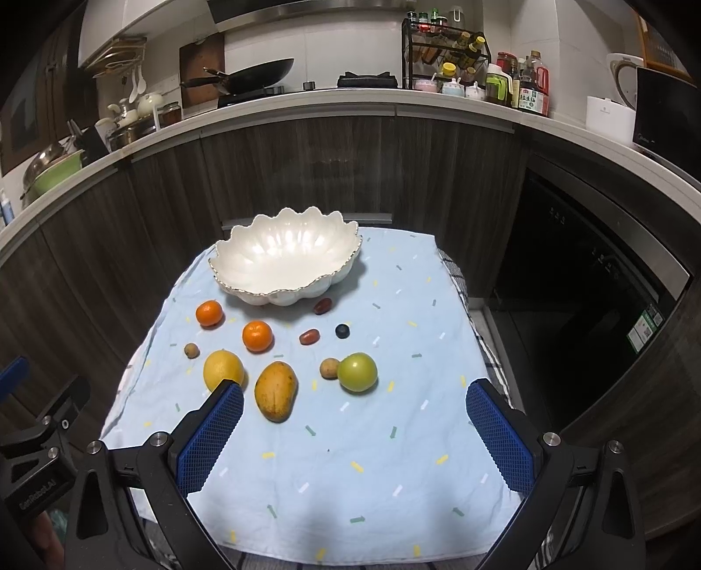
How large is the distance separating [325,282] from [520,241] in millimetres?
648

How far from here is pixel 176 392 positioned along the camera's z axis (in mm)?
310

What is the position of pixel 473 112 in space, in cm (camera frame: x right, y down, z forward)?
(32.0, -51.3, 54.3)

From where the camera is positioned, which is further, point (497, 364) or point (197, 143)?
point (197, 143)

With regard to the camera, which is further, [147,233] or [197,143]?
[147,233]

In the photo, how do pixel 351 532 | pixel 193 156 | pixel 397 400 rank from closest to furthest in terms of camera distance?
pixel 351 532 < pixel 397 400 < pixel 193 156

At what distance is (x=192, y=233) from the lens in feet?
2.817

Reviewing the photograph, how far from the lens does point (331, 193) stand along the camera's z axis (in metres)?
0.763

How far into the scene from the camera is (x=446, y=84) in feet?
2.305

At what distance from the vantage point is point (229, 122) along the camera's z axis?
59.6cm

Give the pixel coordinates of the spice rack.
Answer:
[445,57]

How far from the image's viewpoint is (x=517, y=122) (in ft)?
1.742

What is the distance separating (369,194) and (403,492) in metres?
0.745

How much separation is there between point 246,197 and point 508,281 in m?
0.901

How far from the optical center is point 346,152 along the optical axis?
67.3 cm

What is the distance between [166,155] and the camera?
64.3 centimetres

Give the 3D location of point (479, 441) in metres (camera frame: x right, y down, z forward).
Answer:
(0.142, 0.159, 0.257)

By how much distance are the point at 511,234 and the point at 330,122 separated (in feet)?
2.124
